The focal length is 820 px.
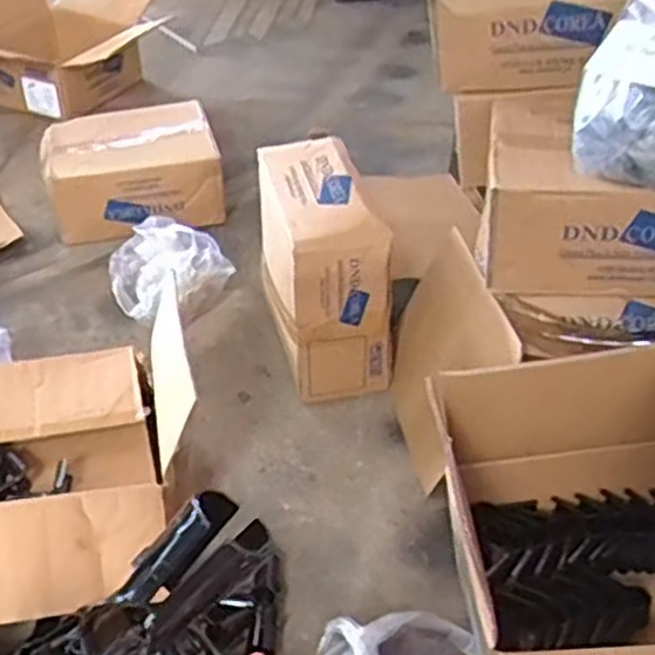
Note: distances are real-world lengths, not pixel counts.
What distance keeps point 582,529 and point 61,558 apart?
1.945 feet

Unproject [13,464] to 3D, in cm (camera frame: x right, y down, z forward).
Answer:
(-39.7, 17.4, 102.2)

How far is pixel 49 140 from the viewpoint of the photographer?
1.739m

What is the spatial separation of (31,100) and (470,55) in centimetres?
134.1

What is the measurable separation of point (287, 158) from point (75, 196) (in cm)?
50.0

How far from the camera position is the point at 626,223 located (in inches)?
36.27

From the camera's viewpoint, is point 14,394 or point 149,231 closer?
point 14,394

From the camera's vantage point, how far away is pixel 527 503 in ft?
3.217

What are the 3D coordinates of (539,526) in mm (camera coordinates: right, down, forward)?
(246, 232, 940)

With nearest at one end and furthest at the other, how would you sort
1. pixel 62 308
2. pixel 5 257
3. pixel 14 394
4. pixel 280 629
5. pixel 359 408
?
pixel 280 629 → pixel 14 394 → pixel 359 408 → pixel 62 308 → pixel 5 257

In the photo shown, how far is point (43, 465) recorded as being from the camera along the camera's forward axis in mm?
1055

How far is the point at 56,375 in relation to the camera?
112.4 cm

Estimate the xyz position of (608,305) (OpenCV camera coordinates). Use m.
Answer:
(0.336, -0.025, 0.992)

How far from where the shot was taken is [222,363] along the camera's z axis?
52.68 inches

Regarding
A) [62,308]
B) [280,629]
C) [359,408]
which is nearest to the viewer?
[280,629]

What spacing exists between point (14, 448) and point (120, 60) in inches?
60.15

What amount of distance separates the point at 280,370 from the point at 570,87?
1.908ft

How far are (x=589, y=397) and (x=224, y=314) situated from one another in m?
0.739

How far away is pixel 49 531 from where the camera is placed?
90.5 centimetres

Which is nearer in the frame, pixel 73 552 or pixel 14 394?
pixel 73 552

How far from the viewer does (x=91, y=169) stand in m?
1.606

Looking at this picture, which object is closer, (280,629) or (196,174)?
(280,629)

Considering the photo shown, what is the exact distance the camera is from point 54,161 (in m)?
1.664
